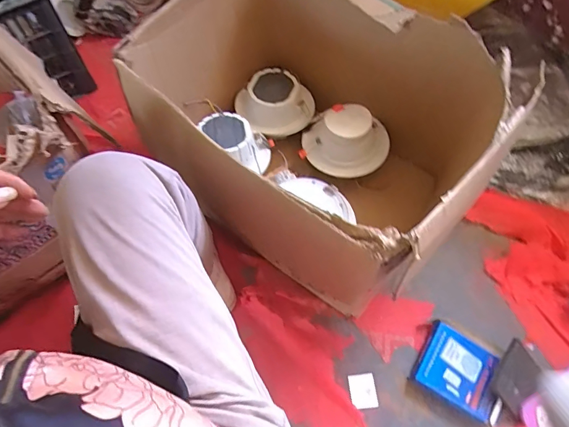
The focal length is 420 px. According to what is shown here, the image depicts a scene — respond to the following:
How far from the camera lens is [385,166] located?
0.90 m

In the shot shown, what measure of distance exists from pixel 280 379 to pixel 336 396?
0.10 m

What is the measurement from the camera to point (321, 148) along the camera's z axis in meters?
0.89

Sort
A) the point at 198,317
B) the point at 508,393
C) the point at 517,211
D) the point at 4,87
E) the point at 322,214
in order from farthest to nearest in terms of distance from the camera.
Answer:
the point at 517,211, the point at 4,87, the point at 508,393, the point at 322,214, the point at 198,317

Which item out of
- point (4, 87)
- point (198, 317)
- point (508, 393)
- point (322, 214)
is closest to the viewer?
point (198, 317)

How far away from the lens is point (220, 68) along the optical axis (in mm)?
857

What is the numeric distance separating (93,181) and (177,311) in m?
0.14

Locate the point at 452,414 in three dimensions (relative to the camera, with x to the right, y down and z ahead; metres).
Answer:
(0.293, 0.350, 0.735)

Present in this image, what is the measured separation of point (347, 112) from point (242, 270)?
417 mm

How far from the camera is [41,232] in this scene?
65.7cm

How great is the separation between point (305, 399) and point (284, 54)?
2.303 feet

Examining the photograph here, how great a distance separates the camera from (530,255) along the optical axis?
85.4cm

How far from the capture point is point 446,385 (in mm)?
743

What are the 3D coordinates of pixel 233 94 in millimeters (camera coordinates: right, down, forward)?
(-117, -272, 955)

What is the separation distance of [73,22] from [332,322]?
1.08 meters

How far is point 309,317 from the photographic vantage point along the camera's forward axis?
0.81m

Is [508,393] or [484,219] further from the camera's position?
[484,219]

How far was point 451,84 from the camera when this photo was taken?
76.4 cm

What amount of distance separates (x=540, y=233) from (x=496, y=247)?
9.1cm

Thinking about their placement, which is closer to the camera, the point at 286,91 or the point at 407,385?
the point at 407,385

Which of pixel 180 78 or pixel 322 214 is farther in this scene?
pixel 180 78

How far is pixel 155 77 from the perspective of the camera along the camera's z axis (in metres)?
0.73

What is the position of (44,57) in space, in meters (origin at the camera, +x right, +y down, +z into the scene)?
(-0.566, -0.369, 0.975)
